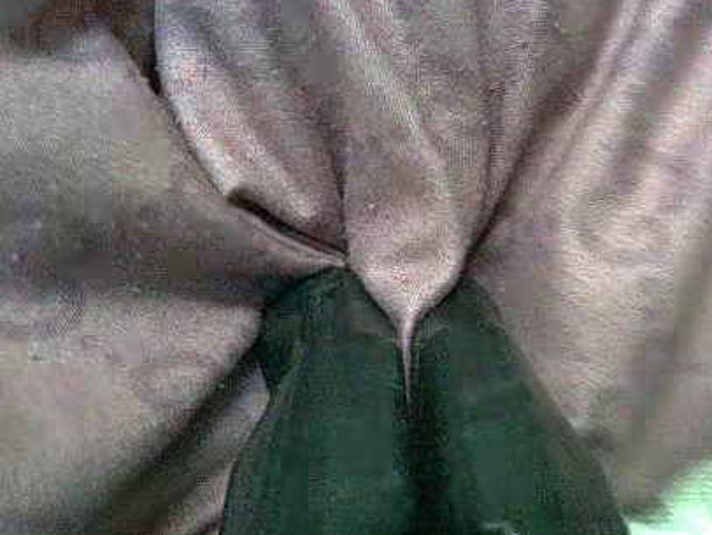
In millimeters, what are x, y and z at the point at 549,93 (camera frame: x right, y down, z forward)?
(25, -22, 93)

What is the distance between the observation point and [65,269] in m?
0.076

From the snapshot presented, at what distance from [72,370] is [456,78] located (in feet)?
0.182

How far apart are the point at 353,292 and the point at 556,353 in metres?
0.028

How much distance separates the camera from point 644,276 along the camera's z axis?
0.088 meters

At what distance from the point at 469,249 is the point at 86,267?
43 mm

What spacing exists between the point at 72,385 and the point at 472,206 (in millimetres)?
50

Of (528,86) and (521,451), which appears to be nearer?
(521,451)

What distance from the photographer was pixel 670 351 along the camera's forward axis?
0.089 m

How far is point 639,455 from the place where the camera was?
0.093 m

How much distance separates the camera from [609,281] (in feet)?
0.288

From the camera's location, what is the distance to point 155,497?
82 mm

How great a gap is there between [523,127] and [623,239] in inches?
0.74

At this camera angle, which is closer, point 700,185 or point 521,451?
point 521,451

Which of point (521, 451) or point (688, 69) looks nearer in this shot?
point (521, 451)

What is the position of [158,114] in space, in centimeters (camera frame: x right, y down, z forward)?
(-2.3, -1.8, 8.4)

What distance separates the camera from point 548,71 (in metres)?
0.092

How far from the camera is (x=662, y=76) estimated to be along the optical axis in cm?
9.4

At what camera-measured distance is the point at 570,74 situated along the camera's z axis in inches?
3.69

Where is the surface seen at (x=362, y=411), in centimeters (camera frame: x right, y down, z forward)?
(0.0, 1.3, 6.4)
